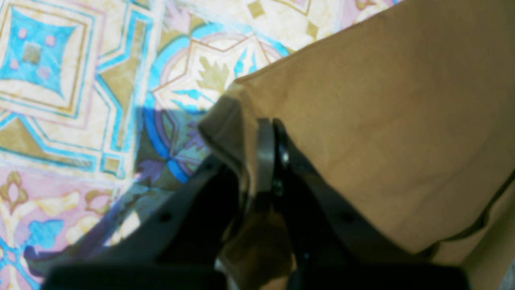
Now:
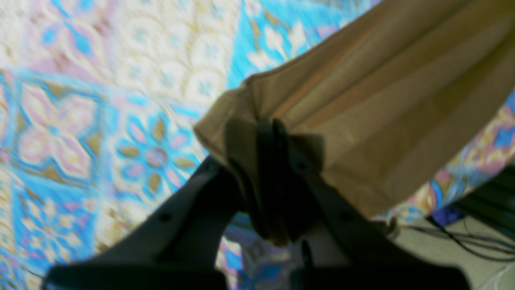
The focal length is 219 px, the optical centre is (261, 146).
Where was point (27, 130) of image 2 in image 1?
out of view
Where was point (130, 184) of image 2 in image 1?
out of view
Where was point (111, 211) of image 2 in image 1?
out of view
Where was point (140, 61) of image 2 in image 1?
out of view
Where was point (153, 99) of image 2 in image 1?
out of view
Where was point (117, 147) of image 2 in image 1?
out of view
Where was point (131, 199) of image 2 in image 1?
out of view
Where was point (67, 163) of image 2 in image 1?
out of view
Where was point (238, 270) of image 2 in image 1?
out of view
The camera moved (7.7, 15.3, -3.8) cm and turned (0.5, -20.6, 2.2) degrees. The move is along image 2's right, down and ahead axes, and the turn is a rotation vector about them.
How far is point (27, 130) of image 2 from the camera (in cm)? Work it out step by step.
Match in image 1: out of view, so can't triangulate
Depth ~ 17.7 cm
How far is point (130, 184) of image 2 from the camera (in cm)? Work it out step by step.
Match in image 1: out of view, so can't triangulate
Depth ~ 17.6 cm
